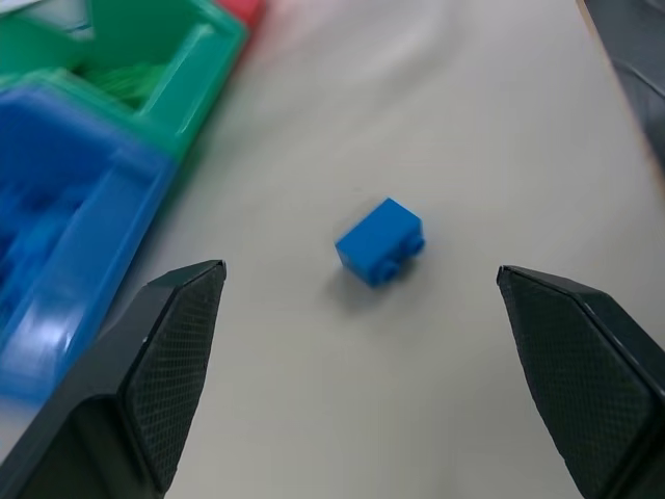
**What does the blue block measure across?**
35 mm

